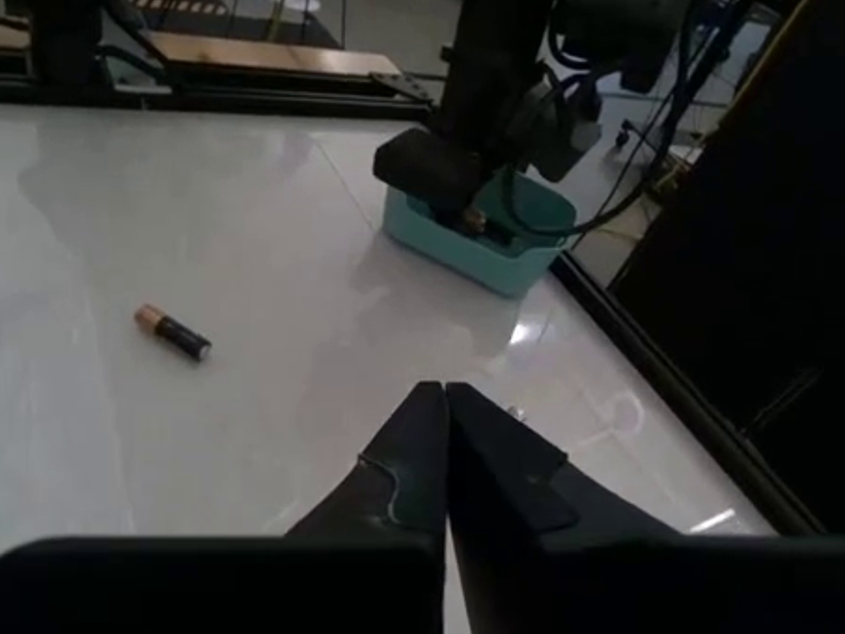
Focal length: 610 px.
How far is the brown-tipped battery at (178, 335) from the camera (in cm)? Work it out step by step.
Real size ≈ 5.0 cm
Edge pixels: (139, 311), (207, 353)
Size in the image = √((207 - 139)² + (353 - 311)²) = 80 px
Distance from the camera = focal length × real size / size in the image = 610 × 5.0 / 80 = 38.1 cm
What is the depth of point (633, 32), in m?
0.35
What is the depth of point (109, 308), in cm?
37.7
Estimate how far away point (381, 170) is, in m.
0.40
